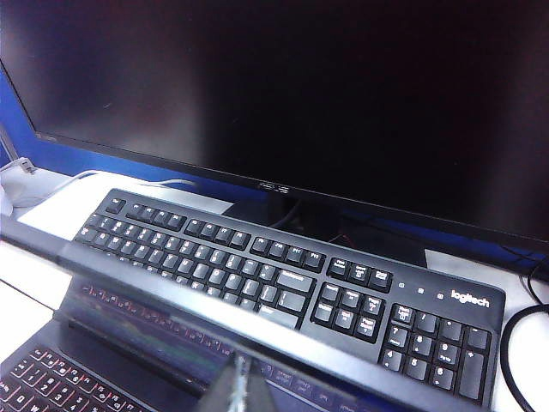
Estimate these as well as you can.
Operator: Could you estimate how far the spot at [296, 317] is from the camera?
Robot: 13.8 inches
Operator: Not the pixel distance, the real one: how far is the spot at [329, 252] from the spot at [403, 372]?
Robot: 4.8 inches
Operator: how far away is the spot at [425, 108] from the spot at [412, 310]
Robot: 7.0 inches
